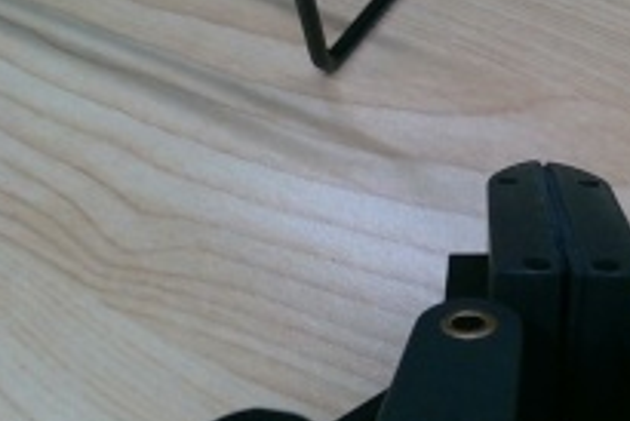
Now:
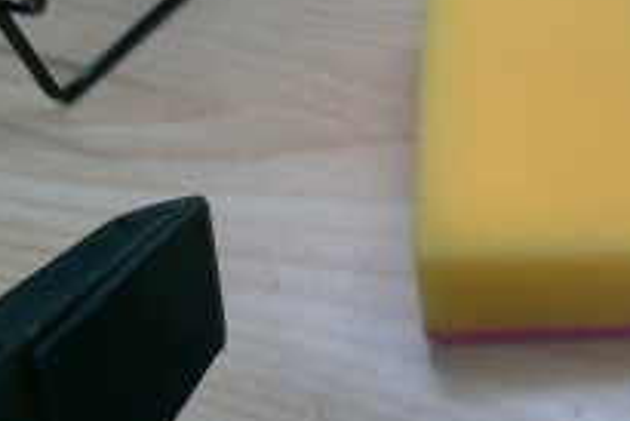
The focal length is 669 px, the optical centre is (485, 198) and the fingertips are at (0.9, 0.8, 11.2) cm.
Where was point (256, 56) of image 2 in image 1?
[563, 30]
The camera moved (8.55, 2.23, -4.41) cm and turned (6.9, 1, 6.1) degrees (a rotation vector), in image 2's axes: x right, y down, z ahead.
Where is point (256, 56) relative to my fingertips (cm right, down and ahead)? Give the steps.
Match in image 1: (563, 30)
Lens distortion: small
Without the rotation = (563, 30) rotated by (-6.9, -1, -6.1) degrees = (536, 107)
Disparity in x = 536 - 256 = 280 px
Pixels from centre = 536 - 485 = 51 px
Depth = (focal length * move right - pixels from centre * move ahead) / disparity = (669 * 8.55 - 51 * (-4.41)) / 280 = (5719.95 - (-224.91)) / 280 = 5944.86 / 280 = 21.2 cm
Right of the camera = (x - centre x) * depth / focal length = (256 - 485) * 21.2 / 669 = -7.3 cm
Down from the camera = (y - centre y) * depth / focal length = (56 - 198) * 21.2 / 669 = -4.5 cm
From the fingertips = (right, down, depth) - fingertips = (-7.3, -4.5, 21.2) - (0.9, 0.8, 11.2) = (-8.2, -5.3, 10.0) cm
Between the fingers? no
